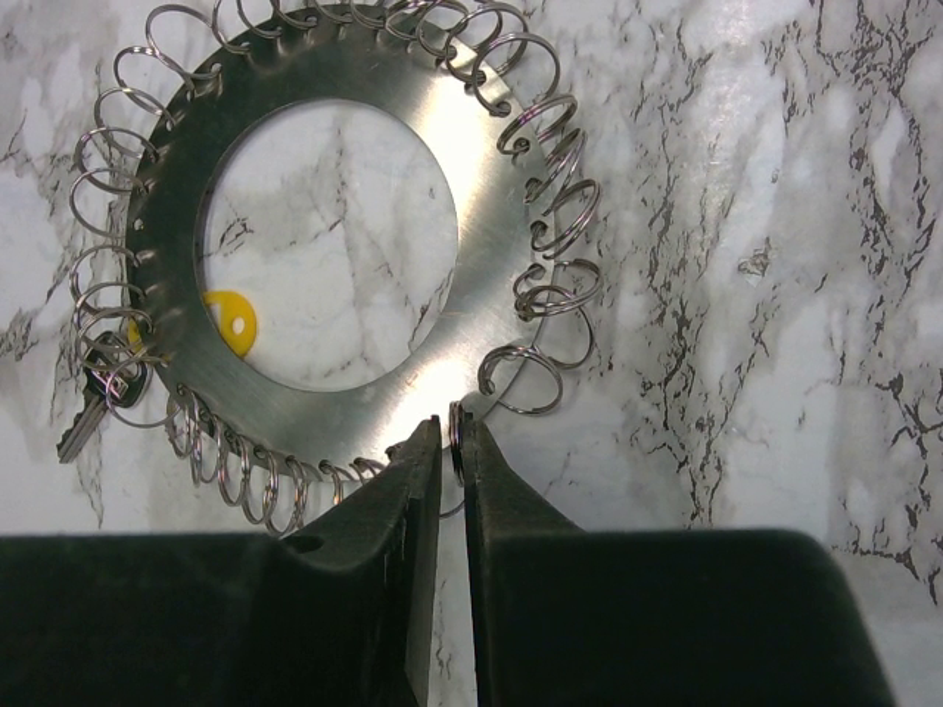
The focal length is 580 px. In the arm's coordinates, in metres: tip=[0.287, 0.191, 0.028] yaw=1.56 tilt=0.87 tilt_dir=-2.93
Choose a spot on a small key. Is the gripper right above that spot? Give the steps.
Small key: at (128, 386)
Where the gripper would land: (465, 425)
Gap right in the picture: about -0.120 m
Gap up in the picture: about 0.009 m
Picture right, in the arm's axes = (cos(yaw), sin(yaw)) = (cos(1.56), sin(1.56)) = (0.011, 1.000)
Picture up, in the arm's axes = (-sin(yaw), cos(yaw)) = (-1.000, 0.011)
Move = gap right * picture right + gap up * picture up = -0.120 * (0.011, 1.000) + 0.009 * (-1.000, 0.011) = (-0.010, -0.120) m
New position = tip + move = (0.287, 0.191) + (-0.010, -0.120) = (0.277, 0.071) m
Distance to move = sqrt((-0.010)^2 + (-0.120)^2) = 0.120 m
Lined up (within 0.02 m)? 0.120 >= 0.02, so no
